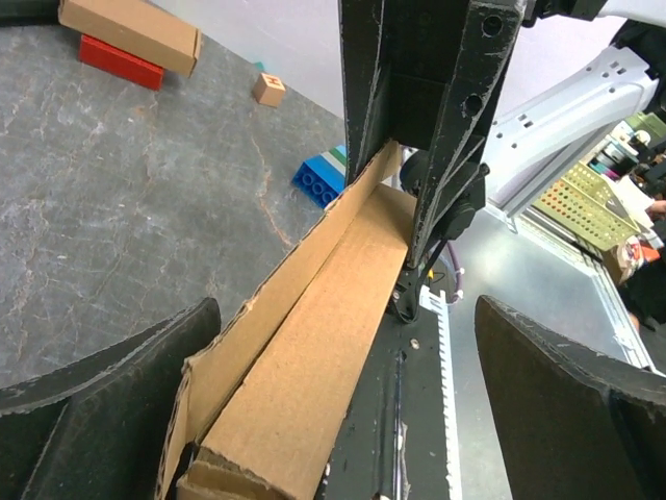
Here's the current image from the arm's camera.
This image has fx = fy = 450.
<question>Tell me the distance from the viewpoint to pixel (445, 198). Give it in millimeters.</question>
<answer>239</answer>
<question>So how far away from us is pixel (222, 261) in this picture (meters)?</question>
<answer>0.404</answer>
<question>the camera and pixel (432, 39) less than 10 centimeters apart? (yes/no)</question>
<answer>No</answer>
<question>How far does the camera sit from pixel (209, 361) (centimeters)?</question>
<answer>10.5</answer>
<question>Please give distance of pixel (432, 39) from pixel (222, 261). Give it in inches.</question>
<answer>10.5</answer>
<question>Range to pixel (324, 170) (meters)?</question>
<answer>0.529</answer>
